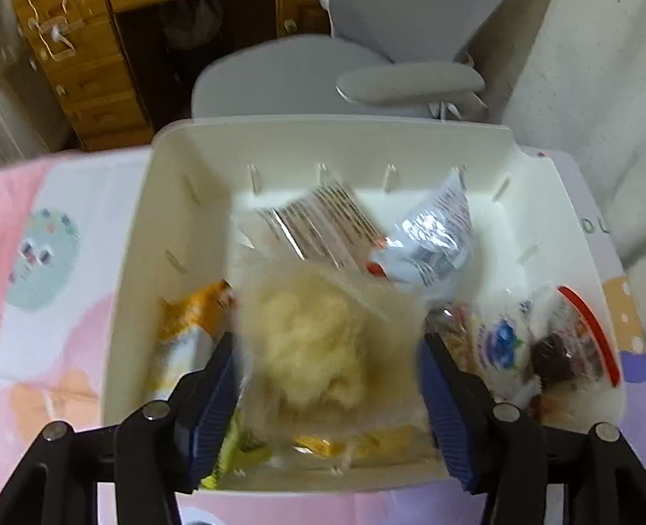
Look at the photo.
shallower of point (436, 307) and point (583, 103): point (436, 307)
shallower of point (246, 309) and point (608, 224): point (246, 309)
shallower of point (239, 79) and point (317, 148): point (317, 148)
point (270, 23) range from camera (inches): 47.6
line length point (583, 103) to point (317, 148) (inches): 14.7
